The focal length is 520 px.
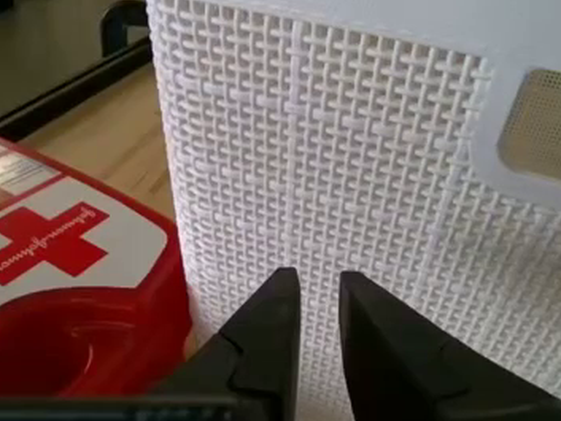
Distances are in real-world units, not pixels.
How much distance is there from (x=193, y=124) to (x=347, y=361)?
9.1 centimetres

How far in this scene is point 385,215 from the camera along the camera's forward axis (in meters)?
0.15

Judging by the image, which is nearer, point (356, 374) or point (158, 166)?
point (356, 374)

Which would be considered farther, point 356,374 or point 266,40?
point 266,40

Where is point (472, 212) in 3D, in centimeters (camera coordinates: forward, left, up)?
(13.9, -5.2, 0.0)

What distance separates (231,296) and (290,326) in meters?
0.12

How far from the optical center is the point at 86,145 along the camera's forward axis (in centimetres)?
43.4

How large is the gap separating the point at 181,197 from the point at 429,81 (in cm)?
9.4

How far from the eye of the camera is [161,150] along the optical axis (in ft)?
1.44

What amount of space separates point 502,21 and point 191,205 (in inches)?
4.44

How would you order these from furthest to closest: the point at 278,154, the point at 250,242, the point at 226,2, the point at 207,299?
the point at 207,299 → the point at 250,242 → the point at 278,154 → the point at 226,2

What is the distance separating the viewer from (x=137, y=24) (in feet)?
2.11

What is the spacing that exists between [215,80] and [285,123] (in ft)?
0.08

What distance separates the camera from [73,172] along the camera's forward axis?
266 mm

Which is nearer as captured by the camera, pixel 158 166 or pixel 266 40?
pixel 266 40

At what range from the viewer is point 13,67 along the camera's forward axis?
2.59 metres

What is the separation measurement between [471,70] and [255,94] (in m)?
0.06

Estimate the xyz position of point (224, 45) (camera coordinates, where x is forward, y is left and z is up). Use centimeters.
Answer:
(13.7, 1.5, 4.4)

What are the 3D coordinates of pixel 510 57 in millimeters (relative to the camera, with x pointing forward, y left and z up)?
(112, -50, 33)

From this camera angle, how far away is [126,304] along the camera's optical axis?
0.20 meters

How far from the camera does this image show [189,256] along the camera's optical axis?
0.645 feet

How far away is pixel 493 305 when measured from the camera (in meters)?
0.16

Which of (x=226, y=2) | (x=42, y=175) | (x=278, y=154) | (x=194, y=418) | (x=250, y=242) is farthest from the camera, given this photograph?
(x=42, y=175)
